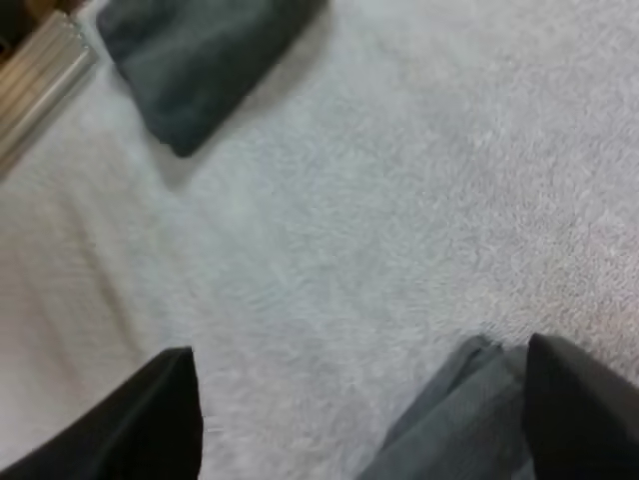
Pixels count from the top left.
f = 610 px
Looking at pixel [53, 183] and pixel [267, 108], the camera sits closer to pixel [267, 108].
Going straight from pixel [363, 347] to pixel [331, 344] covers 19 millimeters.
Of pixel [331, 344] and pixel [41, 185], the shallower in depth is pixel [331, 344].
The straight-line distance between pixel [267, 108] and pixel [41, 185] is 210 millimeters.
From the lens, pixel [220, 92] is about 410 millimeters away.
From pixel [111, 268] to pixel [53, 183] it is 107 millimeters.
